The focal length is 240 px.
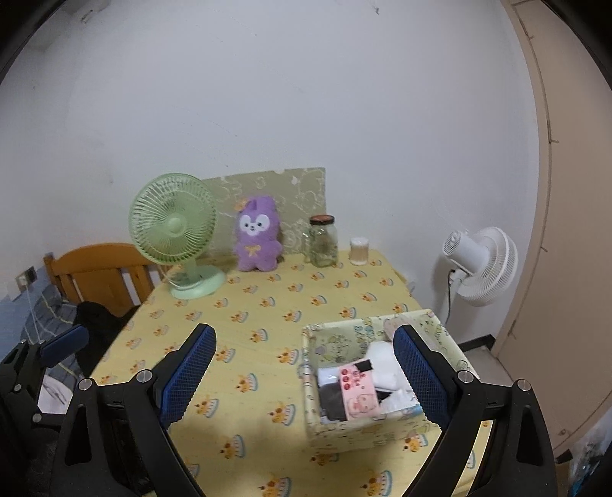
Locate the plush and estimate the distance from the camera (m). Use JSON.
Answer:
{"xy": [257, 235], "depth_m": 0.658}

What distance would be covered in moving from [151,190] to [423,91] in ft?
2.811

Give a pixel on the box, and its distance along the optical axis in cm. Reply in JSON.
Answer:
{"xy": [344, 430], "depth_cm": 17.2}

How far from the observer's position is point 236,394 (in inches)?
12.28

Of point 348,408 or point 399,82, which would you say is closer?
point 348,408

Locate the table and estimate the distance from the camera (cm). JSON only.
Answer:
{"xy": [260, 321], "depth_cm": 47.8}

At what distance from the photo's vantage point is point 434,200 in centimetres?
73.0

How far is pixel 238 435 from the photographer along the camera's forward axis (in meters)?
0.246

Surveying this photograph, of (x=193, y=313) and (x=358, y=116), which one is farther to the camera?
(x=358, y=116)

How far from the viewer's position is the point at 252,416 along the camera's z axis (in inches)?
10.87

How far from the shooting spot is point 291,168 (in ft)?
2.231

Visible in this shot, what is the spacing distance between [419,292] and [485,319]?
0.588 meters

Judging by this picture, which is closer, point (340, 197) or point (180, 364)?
point (180, 364)

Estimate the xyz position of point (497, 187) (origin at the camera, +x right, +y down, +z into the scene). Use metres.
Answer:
(0.810, -0.312, 0.701)

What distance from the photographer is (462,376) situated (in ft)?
0.215

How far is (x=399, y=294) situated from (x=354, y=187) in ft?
1.215

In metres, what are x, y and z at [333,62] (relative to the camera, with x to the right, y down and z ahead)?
(0.091, -0.621, 0.534)

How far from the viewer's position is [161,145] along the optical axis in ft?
2.001

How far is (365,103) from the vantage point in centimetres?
59.7

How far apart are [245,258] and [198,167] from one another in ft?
1.101
